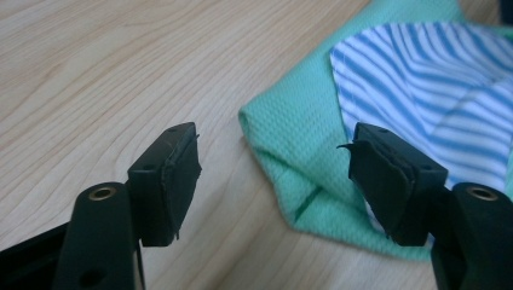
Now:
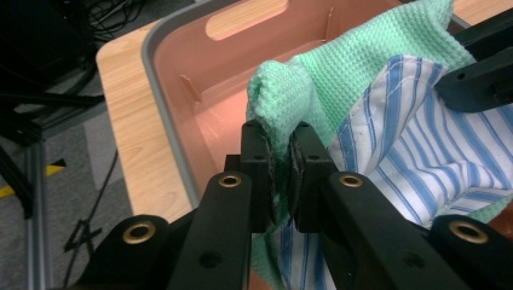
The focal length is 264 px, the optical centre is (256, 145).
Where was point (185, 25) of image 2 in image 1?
out of view
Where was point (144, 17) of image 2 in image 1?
out of view
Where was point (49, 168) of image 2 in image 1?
out of view
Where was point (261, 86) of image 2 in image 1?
moved
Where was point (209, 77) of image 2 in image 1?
out of view
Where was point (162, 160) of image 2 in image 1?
out of view
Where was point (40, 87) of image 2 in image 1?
out of view
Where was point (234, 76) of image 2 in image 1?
out of view
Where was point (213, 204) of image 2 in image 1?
on the gripper
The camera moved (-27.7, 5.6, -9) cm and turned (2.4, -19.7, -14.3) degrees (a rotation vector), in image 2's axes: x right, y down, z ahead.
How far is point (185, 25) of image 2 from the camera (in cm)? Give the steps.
In image 1: out of view, so can't triangulate
Depth by eye ≈ 21.9 cm
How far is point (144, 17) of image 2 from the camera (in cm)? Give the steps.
In image 1: out of view, so can't triangulate
Depth by eye ≈ 147.7 cm
